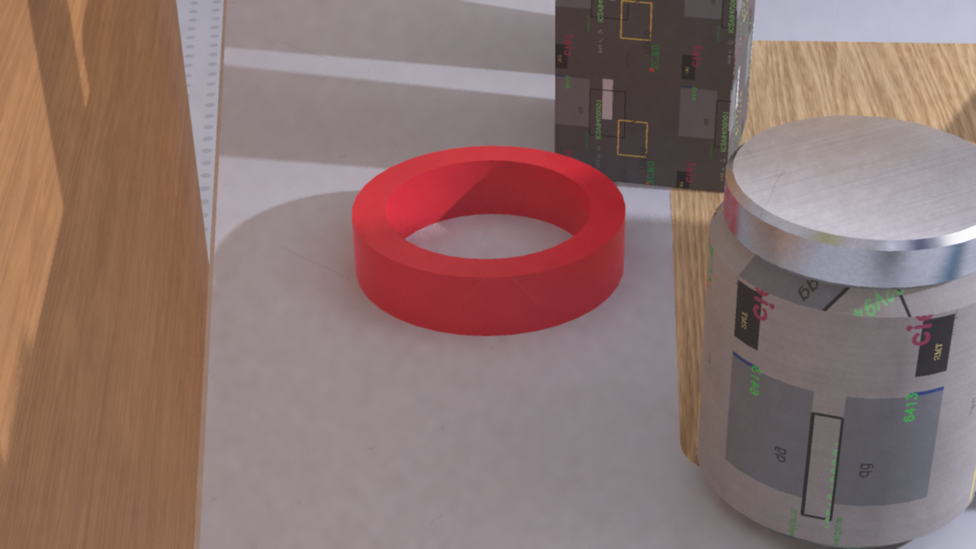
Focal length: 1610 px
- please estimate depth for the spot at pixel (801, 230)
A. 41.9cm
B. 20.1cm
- A. 41.9cm
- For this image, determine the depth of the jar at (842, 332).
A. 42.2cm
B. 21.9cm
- A. 42.2cm
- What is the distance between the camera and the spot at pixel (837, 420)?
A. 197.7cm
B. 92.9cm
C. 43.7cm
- C. 43.7cm
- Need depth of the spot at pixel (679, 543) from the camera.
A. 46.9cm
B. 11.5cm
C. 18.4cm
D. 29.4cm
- A. 46.9cm
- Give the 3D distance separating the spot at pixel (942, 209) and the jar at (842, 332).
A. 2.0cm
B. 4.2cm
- B. 4.2cm
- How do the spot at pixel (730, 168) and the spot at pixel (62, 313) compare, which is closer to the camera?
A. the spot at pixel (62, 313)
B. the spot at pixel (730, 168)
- B. the spot at pixel (730, 168)
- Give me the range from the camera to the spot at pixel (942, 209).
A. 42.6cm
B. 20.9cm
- A. 42.6cm
